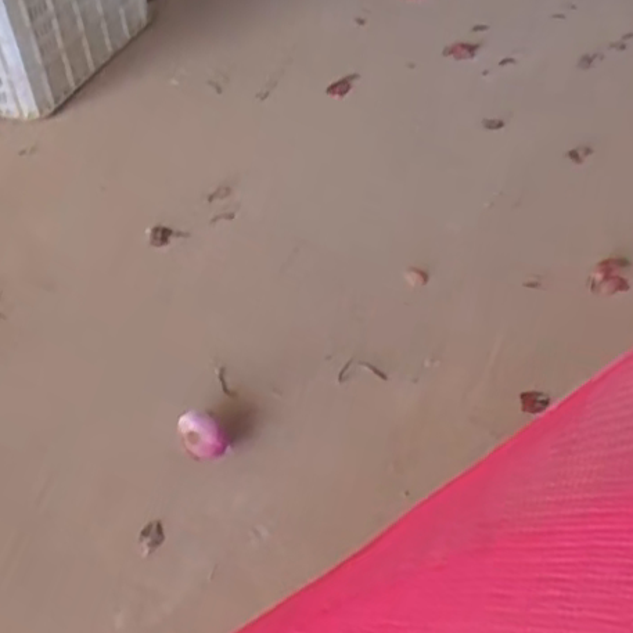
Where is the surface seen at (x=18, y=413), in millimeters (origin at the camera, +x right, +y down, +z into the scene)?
(-400, 130, 1104)

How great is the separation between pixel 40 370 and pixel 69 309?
0.404ft

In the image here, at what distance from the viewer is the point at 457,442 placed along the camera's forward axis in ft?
3.47

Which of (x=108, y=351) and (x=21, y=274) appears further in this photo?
(x=21, y=274)

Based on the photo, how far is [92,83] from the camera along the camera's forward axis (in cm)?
167.9

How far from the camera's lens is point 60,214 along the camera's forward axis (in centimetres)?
142.7

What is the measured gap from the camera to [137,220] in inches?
54.03

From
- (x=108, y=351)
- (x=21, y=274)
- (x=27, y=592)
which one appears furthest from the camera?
(x=21, y=274)

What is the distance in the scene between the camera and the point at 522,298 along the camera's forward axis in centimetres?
123.8

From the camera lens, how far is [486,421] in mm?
1077

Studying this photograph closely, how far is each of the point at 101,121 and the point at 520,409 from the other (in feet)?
3.44

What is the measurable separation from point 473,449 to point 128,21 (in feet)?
4.09

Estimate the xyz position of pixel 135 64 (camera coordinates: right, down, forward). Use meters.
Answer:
(-0.372, -0.517, 1.690)

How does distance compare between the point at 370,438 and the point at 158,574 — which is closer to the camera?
the point at 158,574

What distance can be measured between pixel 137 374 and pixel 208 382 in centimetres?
9.7

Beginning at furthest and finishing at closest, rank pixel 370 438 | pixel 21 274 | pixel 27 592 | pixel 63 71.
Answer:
1. pixel 63 71
2. pixel 21 274
3. pixel 370 438
4. pixel 27 592

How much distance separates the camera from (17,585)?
93.1cm

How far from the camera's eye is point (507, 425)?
1083 mm

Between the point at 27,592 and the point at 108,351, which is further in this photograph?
the point at 108,351

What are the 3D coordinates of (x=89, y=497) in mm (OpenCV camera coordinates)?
(-276, 220, 1001)

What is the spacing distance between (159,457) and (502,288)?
557 mm

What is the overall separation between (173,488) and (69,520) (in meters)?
0.13

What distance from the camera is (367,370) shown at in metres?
1.12
